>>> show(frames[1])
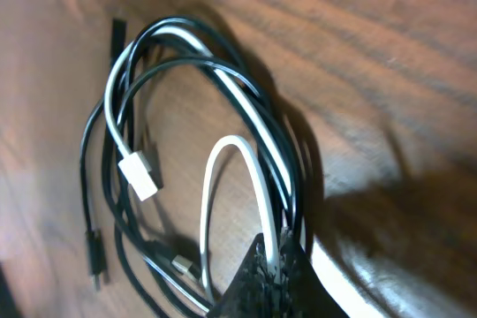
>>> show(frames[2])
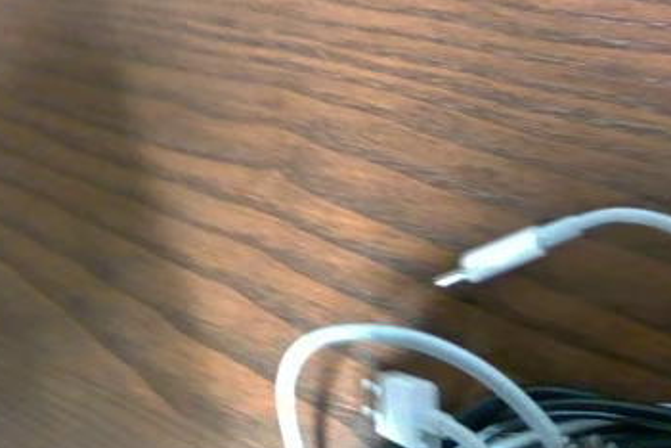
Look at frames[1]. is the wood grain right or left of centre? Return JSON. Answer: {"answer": "right"}
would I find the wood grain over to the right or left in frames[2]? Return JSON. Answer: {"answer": "left"}
